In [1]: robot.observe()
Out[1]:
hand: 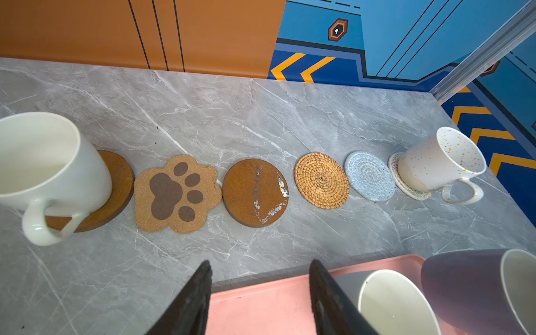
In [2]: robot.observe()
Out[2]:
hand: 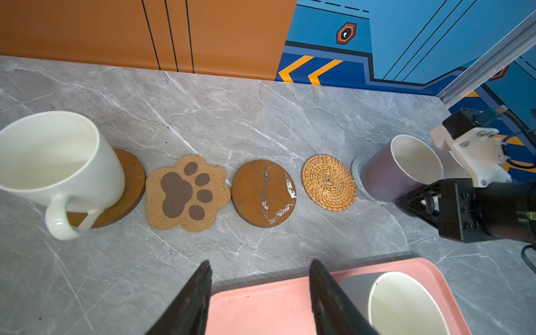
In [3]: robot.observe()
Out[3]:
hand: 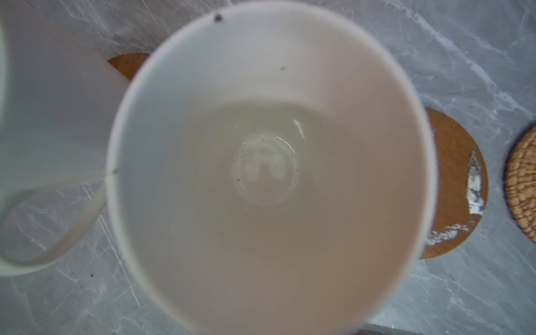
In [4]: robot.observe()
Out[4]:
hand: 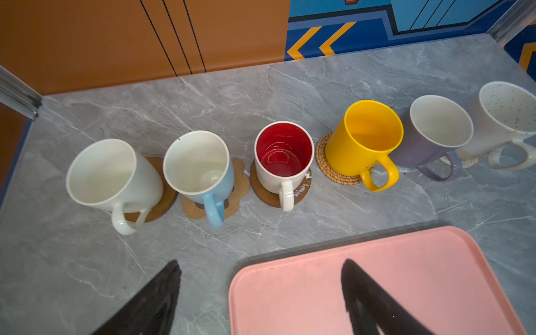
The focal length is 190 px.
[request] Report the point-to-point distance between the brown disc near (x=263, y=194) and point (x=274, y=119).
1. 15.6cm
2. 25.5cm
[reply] 1. 15.6cm
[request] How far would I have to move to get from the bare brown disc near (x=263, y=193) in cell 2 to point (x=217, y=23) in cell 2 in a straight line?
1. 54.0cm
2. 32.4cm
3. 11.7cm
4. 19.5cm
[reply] 2. 32.4cm
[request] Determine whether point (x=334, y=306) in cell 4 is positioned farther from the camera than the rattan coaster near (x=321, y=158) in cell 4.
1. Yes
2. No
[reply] 2. No
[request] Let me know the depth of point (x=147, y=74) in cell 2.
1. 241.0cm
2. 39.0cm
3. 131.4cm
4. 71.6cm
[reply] 2. 39.0cm
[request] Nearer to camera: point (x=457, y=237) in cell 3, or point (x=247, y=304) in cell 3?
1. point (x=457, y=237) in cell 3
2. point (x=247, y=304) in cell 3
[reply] 2. point (x=247, y=304) in cell 3
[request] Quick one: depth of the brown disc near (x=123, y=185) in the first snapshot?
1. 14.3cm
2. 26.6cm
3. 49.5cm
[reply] 2. 26.6cm
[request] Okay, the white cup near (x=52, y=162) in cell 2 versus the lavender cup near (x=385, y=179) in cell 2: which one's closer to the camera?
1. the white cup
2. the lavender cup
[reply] 1. the white cup
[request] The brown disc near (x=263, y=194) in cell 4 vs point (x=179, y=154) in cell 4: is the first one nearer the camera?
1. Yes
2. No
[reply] 2. No
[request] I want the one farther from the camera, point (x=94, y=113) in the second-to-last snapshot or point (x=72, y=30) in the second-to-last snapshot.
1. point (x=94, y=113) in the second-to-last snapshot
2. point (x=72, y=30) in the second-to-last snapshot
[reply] 2. point (x=72, y=30) in the second-to-last snapshot
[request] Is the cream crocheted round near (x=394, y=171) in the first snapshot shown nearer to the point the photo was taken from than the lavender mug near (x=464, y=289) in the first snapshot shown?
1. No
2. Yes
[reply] 1. No
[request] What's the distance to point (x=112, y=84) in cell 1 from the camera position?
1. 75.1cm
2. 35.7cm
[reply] 2. 35.7cm
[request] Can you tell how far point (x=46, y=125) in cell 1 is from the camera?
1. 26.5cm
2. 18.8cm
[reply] 2. 18.8cm
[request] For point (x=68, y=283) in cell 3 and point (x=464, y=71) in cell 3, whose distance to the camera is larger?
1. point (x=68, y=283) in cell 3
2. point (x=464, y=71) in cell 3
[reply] 1. point (x=68, y=283) in cell 3
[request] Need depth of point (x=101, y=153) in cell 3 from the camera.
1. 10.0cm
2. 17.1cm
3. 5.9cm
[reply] 1. 10.0cm
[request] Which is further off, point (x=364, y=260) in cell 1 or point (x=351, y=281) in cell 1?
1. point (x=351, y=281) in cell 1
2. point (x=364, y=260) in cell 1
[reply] 2. point (x=364, y=260) in cell 1
